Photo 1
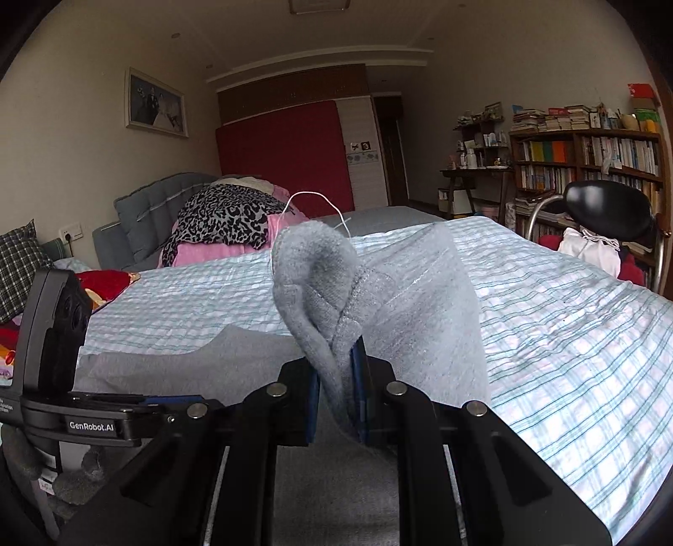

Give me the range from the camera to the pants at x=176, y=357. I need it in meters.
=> 0.32
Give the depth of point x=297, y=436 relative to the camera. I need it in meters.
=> 0.06
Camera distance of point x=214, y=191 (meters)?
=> 1.40
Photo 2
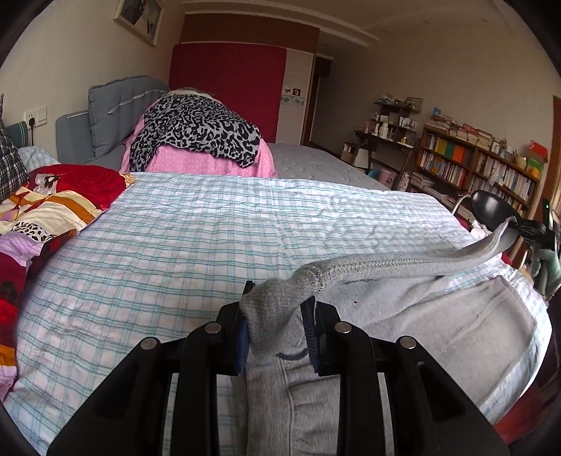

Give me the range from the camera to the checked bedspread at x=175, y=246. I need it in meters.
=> 0.36
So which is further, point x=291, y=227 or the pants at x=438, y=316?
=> point x=291, y=227
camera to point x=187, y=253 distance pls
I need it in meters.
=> 0.35
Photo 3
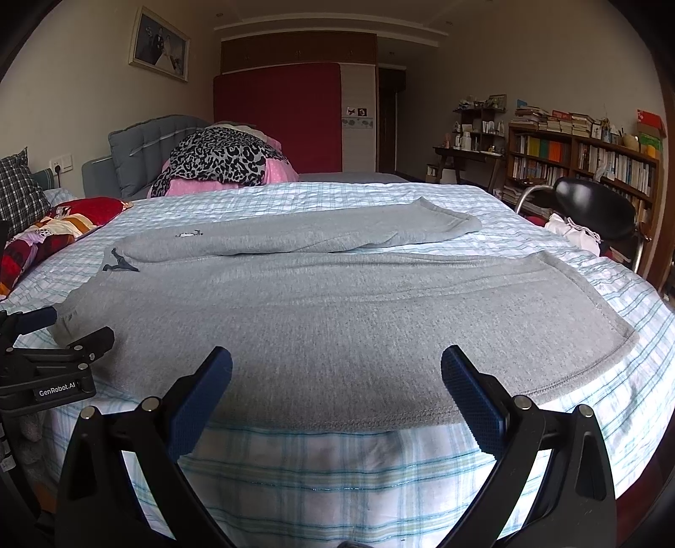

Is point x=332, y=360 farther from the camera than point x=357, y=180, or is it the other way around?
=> point x=357, y=180
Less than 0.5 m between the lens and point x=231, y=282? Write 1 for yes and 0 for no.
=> 1
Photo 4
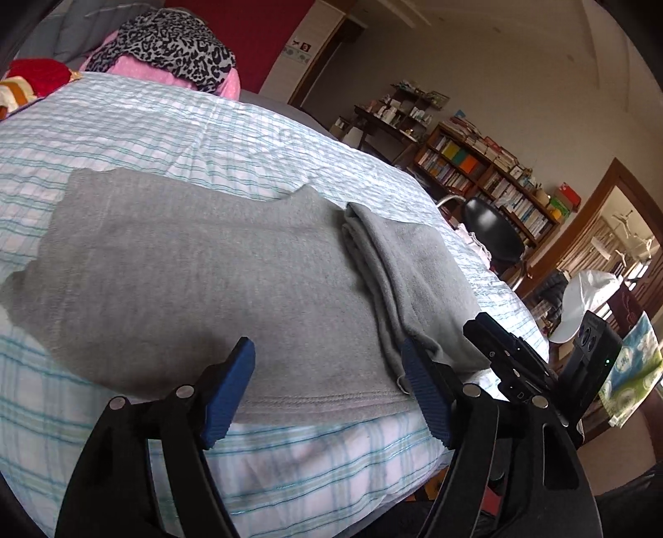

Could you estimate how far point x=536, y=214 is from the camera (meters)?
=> 1.56
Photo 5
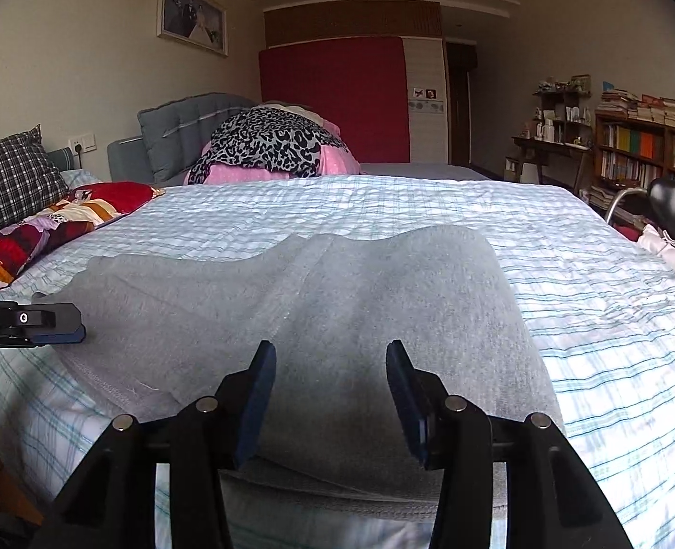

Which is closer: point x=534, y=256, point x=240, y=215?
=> point x=534, y=256
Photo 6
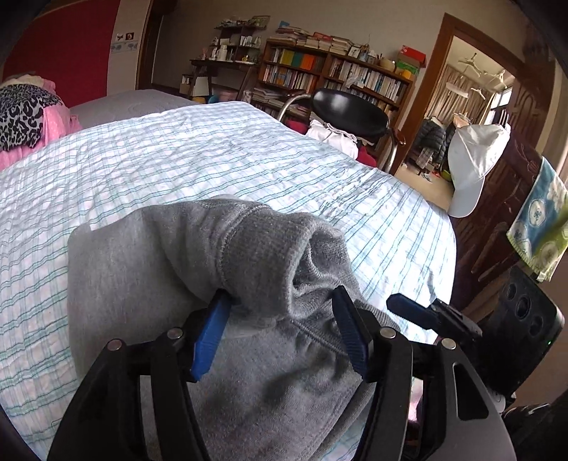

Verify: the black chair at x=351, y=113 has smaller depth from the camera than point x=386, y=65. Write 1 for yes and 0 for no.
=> 1
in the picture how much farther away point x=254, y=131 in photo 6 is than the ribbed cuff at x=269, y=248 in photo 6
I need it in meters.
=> 0.49
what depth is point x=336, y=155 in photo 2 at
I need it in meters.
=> 4.24
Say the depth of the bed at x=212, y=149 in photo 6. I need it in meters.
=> 0.45
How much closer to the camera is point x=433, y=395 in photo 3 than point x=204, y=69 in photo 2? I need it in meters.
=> 2.34
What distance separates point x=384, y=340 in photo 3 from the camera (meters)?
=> 0.18
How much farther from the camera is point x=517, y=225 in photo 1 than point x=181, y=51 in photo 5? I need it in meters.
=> 0.54
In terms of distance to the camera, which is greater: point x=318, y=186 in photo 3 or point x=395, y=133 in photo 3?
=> point x=395, y=133 in photo 3
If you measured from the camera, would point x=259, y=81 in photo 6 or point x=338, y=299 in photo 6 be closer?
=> point x=338, y=299 in photo 6
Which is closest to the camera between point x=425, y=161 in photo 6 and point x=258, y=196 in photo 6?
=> point x=258, y=196 in photo 6
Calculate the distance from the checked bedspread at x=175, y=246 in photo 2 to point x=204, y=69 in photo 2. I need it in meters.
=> 3.41
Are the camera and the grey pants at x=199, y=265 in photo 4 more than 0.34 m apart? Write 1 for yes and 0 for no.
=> 0
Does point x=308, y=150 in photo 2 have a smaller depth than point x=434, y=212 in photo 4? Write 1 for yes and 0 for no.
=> 0
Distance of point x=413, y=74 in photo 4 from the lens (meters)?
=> 2.64
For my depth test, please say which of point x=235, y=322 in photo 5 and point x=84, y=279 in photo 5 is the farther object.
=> point x=84, y=279 in photo 5
